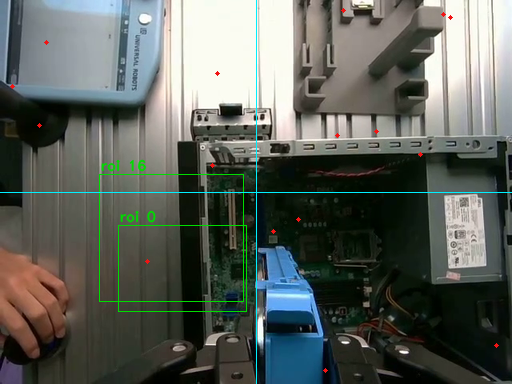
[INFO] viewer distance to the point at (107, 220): 47.0 centimetres
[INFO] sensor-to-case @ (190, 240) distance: 30.4 centimetres
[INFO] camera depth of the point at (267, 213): 46.3 centimetres
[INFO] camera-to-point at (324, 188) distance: 46.8 centimetres
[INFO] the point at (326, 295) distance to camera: 46.2 centimetres
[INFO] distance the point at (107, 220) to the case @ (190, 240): 22.9 centimetres
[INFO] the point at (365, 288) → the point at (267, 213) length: 17.8 centimetres
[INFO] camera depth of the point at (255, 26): 48.9 centimetres
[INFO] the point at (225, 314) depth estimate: 45.6 centimetres
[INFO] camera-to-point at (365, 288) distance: 45.6 centimetres
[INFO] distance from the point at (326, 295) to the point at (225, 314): 15.0 centimetres
